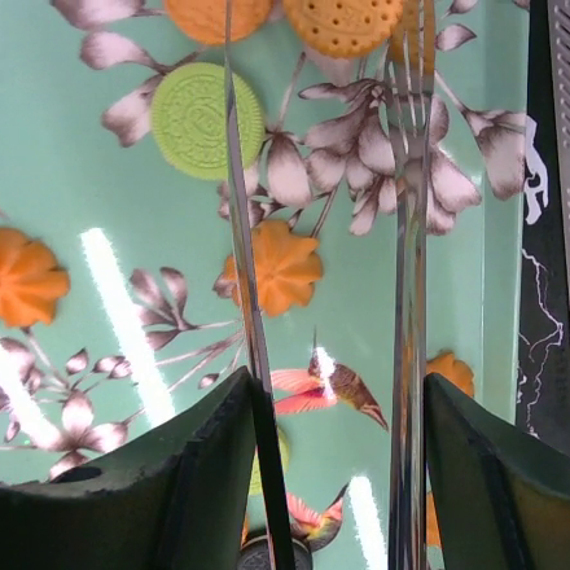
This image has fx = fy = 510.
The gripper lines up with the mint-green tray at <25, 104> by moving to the left.
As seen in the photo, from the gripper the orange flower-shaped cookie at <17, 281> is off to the left.
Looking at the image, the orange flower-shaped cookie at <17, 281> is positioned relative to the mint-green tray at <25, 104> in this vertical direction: down.
